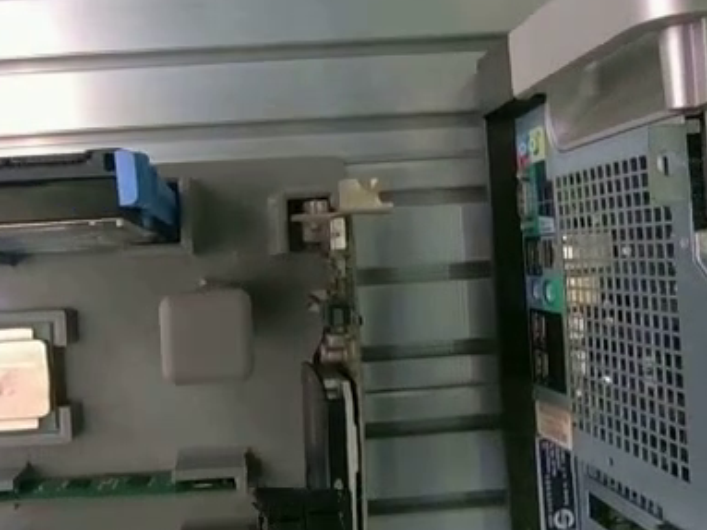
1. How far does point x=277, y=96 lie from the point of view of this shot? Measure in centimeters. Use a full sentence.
The camera sees point x=277, y=96 at a depth of 37.5 cm.
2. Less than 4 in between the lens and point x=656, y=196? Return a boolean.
false
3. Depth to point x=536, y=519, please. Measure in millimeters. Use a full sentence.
Point x=536, y=519 has a depth from the camera of 379 mm.
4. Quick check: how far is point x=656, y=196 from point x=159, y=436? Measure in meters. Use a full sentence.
Measured point to point, point x=656, y=196 and point x=159, y=436 are 0.249 m apart.
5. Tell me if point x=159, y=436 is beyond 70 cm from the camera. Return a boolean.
false
